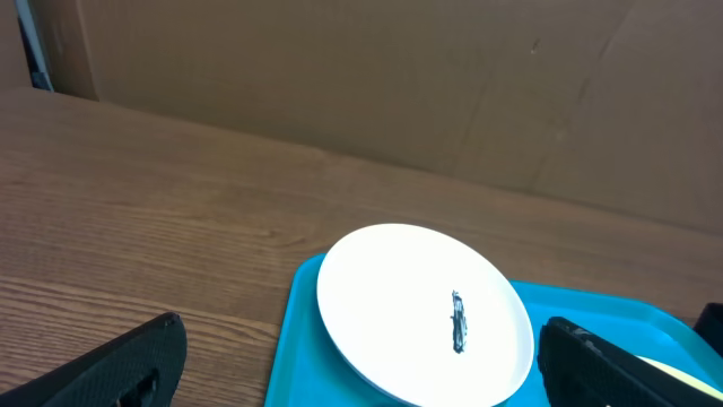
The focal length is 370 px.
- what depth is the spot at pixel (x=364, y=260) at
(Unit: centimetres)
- 34.1 centimetres
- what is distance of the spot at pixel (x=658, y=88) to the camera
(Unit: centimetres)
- 53.4 centimetres
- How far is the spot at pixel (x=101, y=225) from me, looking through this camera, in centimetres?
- 34.6 centimetres
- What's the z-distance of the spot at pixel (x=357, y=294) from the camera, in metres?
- 0.316 metres
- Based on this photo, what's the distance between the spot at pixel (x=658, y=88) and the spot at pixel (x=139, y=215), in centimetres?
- 70.5 centimetres
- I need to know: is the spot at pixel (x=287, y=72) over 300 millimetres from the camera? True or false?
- true
